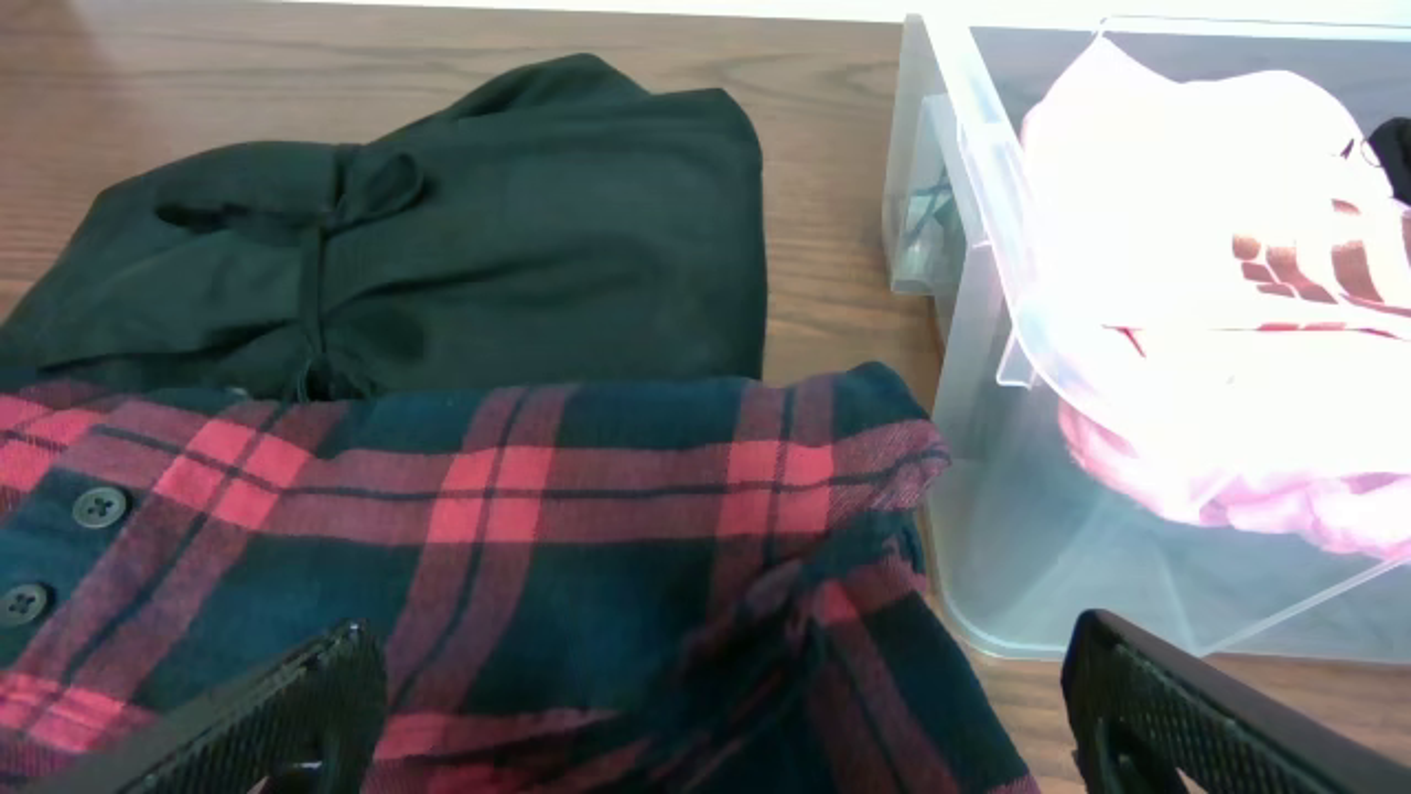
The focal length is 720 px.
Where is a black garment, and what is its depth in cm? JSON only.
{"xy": [512, 245], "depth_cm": 26.5}
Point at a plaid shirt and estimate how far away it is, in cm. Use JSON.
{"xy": [620, 554], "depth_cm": 18.0}
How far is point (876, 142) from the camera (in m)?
0.423
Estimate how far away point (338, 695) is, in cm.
8.7
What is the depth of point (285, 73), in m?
0.468
